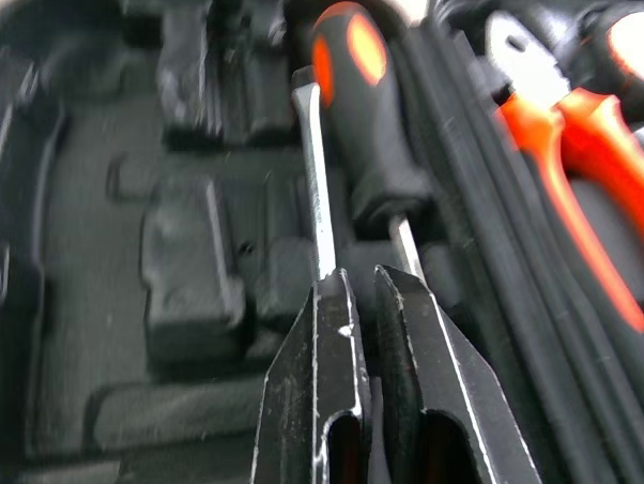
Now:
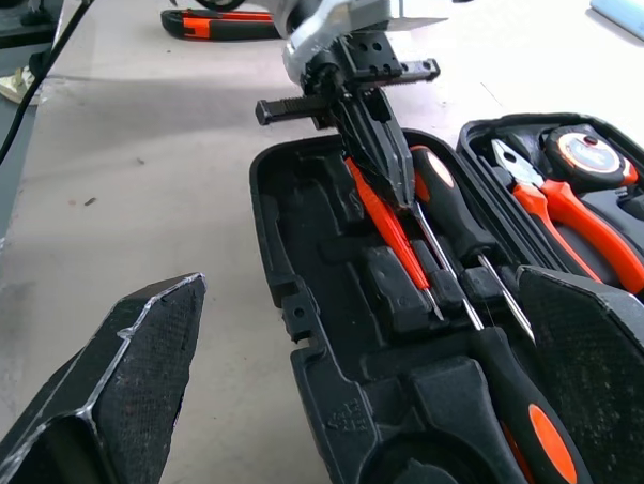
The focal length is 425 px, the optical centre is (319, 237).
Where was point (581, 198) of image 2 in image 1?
[637, 131]
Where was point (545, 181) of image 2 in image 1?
[570, 92]
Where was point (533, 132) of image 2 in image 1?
[575, 6]
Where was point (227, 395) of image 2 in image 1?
out of view
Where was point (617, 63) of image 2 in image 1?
out of view
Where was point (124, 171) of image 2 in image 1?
out of view
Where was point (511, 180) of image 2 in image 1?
[505, 84]
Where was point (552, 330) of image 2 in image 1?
on the gripper
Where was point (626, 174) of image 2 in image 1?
out of view
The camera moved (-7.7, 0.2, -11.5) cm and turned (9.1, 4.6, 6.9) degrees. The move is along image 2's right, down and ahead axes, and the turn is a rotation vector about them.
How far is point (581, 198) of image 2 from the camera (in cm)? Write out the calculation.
In image 1: (637, 131)
Lens distortion: small
With the camera's turn undone = (637, 131) rotated by (-9.1, -4.6, -6.9) degrees = (568, 172)
Disparity in y = 172 - 198 = -26 px
Pixels from centre = 172 - 237 = -65 px
Depth = (focal length · move down - pixels from centre · move ahead) / disparity = (425 · 0.2 - (-65) · (-11.5)) / (-26) = (85 - 747.5) / (-26) = -662.5 / (-26) = 25.5 cm
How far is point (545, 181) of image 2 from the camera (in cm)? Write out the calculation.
In image 1: (570, 92)
Lens distortion: small
With the camera's turn undone = (570, 92) rotated by (-9.1, -4.6, -6.9) degrees = (503, 144)
Disparity in x = 503 - 545 = -42 px
Pixels from centre = 503 - 319 = 184 px
Depth = (focal length · move right - pixels from centre · move ahead) / disparity = (425 · (-7.7) - 184 · (-11.5)) / (-42) = (-3272.5 - (-2116)) / (-42) = -1156.5 / (-42) = 27.5 cm
